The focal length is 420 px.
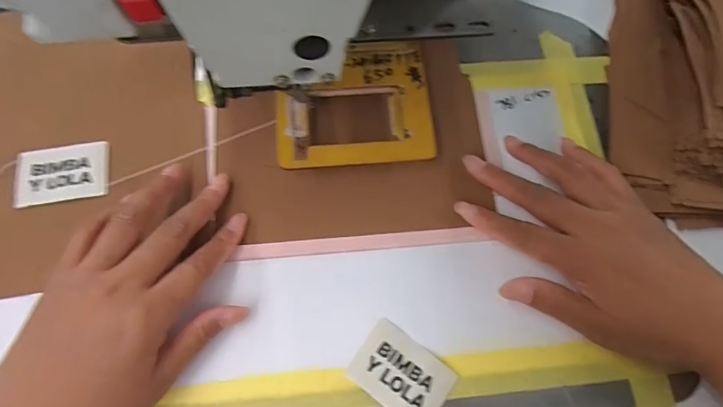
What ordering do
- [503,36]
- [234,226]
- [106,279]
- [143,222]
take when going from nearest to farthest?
[106,279], [143,222], [234,226], [503,36]

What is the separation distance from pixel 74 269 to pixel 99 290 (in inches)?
1.11

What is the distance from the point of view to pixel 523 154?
0.289 meters

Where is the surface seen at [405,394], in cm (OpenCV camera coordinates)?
(2.6, 11.2, 24.5)

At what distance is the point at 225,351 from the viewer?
25.2cm

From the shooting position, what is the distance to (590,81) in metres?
0.327

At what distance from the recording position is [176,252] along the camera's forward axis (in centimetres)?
24.7

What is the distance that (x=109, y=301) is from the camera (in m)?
0.213

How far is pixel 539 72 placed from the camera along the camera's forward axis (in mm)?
331

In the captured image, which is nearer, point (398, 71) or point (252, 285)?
point (252, 285)

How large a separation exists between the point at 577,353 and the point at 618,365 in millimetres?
24

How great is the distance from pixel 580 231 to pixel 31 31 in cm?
29.6

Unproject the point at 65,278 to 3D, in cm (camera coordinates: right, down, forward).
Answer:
(-16.0, 4.1, 22.6)

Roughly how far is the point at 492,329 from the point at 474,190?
9.3cm

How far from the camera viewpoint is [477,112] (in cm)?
31.6

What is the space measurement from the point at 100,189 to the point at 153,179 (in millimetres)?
49

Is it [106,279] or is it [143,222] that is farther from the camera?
[143,222]

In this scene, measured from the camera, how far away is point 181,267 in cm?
24.0

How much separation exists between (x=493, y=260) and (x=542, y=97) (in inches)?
5.44

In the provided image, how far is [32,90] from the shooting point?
1.150ft

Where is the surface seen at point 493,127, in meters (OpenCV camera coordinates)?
(0.098, -0.057, 0.312)

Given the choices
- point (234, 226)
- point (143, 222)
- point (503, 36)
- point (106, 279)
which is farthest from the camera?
point (503, 36)
